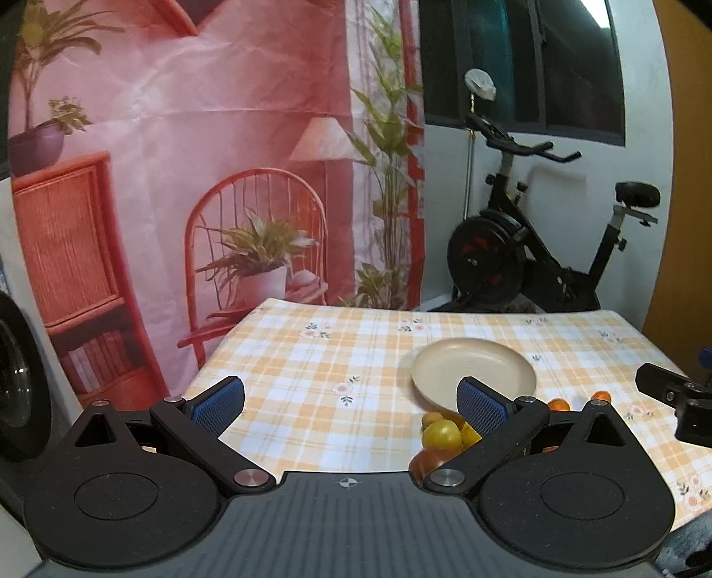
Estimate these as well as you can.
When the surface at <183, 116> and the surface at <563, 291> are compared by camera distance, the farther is the surface at <563, 291>.
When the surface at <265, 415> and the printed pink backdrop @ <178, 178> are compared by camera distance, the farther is the printed pink backdrop @ <178, 178>.
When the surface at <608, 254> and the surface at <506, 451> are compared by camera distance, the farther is the surface at <608, 254>.
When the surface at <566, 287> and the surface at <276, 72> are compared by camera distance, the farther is the surface at <566, 287>.
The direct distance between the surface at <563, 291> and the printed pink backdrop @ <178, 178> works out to 140 centimeters.
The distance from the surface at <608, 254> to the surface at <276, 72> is 130 centimeters.
